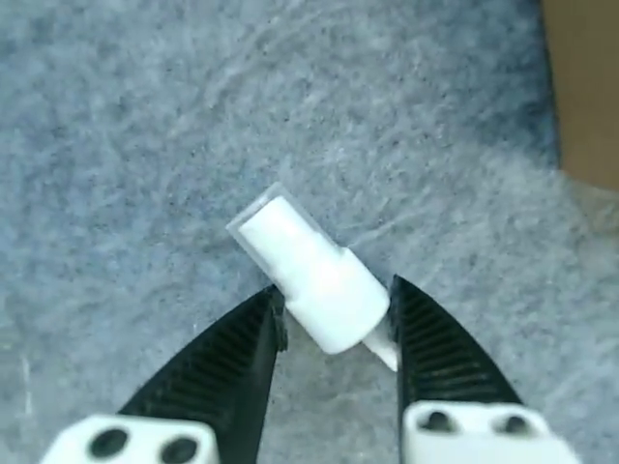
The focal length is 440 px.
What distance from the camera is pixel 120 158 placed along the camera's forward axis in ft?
0.38

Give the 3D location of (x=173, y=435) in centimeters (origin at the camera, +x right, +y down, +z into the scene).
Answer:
(-2.3, 3.4, 7.3)

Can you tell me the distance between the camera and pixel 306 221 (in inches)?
4.39

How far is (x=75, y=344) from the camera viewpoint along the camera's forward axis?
133 millimetres

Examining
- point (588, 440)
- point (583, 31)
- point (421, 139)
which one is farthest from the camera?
point (588, 440)

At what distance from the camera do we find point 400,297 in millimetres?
112

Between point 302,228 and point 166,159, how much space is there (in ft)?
0.13

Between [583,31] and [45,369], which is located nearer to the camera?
[583,31]

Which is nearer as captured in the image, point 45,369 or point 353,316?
point 353,316

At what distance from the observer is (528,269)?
0.12 m

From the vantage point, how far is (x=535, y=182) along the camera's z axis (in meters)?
0.11

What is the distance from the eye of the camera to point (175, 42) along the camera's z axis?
0.354 feet

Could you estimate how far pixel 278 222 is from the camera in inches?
4.36

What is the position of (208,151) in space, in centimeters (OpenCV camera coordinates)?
(-2.6, -2.1, 11.5)

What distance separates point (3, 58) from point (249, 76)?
64mm

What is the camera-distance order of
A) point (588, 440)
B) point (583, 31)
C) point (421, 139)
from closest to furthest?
point (583, 31), point (421, 139), point (588, 440)

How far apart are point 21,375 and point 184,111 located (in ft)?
0.33

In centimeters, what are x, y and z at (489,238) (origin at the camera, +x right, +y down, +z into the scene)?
(4.8, 0.2, 11.6)

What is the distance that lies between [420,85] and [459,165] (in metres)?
0.02

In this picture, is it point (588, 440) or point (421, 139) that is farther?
point (588, 440)

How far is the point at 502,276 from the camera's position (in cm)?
11.9

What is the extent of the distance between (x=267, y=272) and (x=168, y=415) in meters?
0.04

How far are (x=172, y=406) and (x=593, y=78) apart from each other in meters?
0.10
